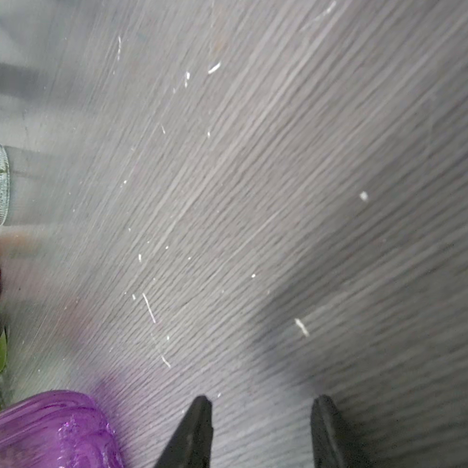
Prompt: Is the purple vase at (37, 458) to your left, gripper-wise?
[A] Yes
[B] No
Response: A

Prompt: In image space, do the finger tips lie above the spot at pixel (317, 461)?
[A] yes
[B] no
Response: A

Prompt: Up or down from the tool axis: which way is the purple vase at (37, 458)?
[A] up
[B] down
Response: B

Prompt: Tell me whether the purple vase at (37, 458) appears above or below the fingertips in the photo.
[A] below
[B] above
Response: A

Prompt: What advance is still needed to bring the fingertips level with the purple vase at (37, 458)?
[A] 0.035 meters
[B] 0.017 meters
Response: A

